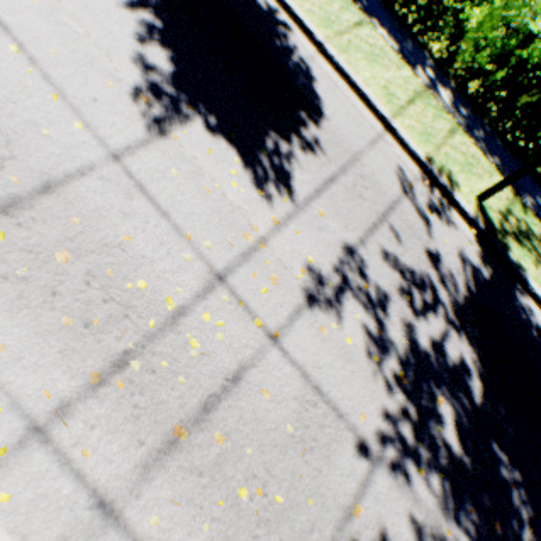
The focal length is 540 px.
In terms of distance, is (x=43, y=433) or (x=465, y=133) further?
(x=465, y=133)

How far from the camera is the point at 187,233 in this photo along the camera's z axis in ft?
20.0

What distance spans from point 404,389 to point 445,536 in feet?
5.66

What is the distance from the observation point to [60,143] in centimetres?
560

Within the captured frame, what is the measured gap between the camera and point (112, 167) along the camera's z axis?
232 inches

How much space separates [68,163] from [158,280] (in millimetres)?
1563

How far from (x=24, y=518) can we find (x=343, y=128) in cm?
754

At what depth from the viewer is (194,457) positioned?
15.9ft

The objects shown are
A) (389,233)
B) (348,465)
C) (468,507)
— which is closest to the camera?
(348,465)

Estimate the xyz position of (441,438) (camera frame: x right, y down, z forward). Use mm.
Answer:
(2069, 2127, 7135)

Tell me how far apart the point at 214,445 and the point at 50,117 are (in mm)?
3847

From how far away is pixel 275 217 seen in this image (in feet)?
23.6

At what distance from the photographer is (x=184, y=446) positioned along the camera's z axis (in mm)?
4830

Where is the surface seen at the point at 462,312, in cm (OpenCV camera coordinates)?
(278, 68, 880)

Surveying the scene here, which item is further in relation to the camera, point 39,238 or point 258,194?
point 258,194

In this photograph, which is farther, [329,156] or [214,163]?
[329,156]

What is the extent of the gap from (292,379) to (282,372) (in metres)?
0.15

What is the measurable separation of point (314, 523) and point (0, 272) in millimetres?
3853

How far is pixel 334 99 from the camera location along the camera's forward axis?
9584mm

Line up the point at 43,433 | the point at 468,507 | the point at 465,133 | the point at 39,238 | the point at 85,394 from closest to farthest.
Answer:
1. the point at 43,433
2. the point at 85,394
3. the point at 39,238
4. the point at 468,507
5. the point at 465,133

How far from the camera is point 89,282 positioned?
5.01 metres

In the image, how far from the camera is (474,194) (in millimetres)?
10686

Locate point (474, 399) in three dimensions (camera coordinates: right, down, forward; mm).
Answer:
(2693, 1801, 7938)
